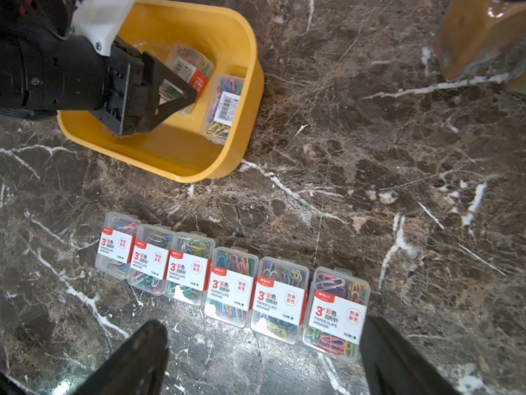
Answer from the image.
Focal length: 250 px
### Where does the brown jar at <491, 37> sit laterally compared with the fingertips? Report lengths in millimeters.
158 mm to the right

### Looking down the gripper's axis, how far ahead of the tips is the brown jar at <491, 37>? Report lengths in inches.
5.5 in

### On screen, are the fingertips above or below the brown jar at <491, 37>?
below

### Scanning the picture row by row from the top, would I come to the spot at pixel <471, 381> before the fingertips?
no

